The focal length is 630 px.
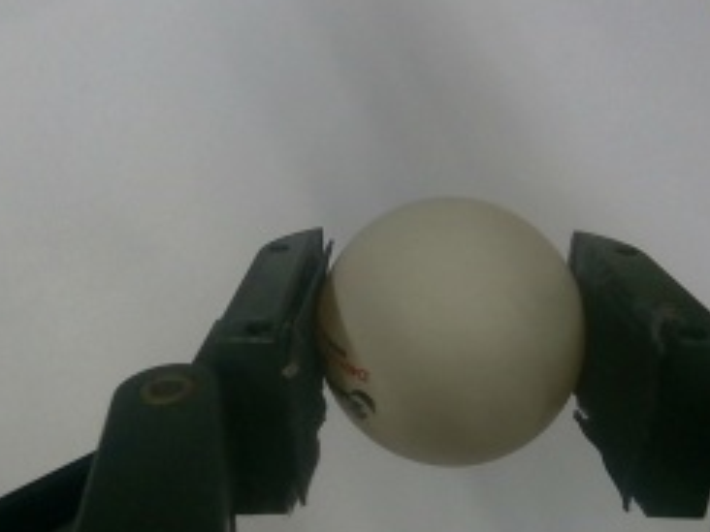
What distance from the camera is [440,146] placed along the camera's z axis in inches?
10.91

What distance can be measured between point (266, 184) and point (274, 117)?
29 mm

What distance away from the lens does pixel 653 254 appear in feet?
0.943

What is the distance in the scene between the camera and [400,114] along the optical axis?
0.275 metres

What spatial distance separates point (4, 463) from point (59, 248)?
0.082 m

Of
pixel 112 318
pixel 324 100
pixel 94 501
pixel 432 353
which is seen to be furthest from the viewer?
pixel 324 100

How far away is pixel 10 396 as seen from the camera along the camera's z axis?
243 millimetres

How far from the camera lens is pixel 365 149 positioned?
0.891 feet

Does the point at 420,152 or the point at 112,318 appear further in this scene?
the point at 420,152

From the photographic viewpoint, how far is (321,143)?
10.60 inches

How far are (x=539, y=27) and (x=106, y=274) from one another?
8.67 inches

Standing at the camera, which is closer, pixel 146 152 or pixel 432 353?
pixel 432 353

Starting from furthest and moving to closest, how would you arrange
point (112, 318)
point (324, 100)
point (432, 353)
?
point (324, 100) → point (112, 318) → point (432, 353)

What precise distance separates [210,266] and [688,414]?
0.211 meters

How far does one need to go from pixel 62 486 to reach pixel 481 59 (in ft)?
0.855

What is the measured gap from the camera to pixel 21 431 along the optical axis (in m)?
0.242

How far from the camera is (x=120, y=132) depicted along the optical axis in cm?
25.8

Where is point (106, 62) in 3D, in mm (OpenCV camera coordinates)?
(-101, -83, 259)

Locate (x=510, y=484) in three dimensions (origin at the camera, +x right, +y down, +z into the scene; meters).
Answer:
(0.066, 0.092, 0.267)

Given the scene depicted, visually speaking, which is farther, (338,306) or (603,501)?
(603,501)

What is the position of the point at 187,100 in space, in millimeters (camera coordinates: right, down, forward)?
(-69, -69, 263)

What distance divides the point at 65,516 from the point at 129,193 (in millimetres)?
205

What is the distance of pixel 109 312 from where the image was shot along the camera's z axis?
0.251m
